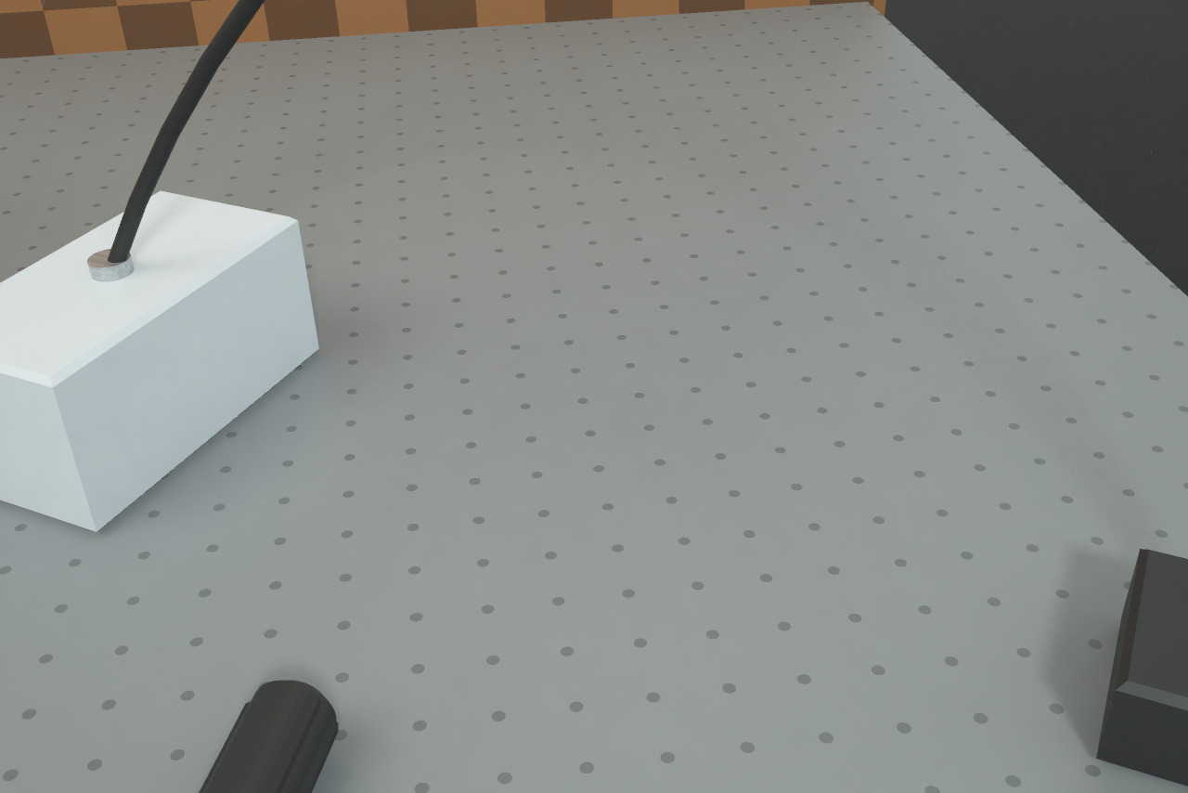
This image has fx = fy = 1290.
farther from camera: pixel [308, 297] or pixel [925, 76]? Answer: Out of pixel [308, 297] and pixel [925, 76], the one further from the camera is pixel [925, 76].
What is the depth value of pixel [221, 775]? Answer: Seen from the camera, pixel [221, 775] lies at a depth of 28.1 centimetres.
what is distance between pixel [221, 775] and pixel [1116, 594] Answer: The Euclidean distance from pixel [221, 775] to pixel [1116, 594] measures 23.9 centimetres.
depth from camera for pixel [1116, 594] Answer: Pixel [1116, 594] lies at roughly 35.4 centimetres from the camera.
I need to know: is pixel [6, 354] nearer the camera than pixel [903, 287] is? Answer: yep
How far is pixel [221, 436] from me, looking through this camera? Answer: In camera coordinates, pixel [221, 436] has a depth of 42.8 centimetres.
